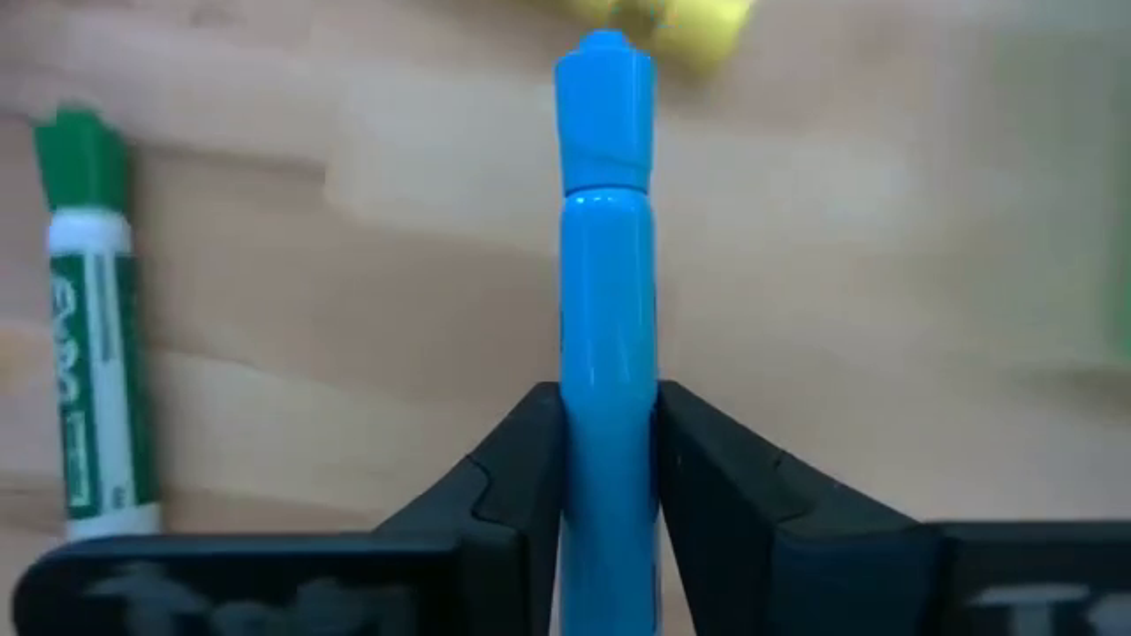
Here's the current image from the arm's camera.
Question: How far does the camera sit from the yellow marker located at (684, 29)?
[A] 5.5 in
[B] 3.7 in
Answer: A

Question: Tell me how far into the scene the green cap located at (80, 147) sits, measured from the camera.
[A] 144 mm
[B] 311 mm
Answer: A

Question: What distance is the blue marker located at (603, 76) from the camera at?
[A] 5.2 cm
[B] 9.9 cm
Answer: B

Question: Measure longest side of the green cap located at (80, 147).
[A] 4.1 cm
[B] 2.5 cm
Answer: B

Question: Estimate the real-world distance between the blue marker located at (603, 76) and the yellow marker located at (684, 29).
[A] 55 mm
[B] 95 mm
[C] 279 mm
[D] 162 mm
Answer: A

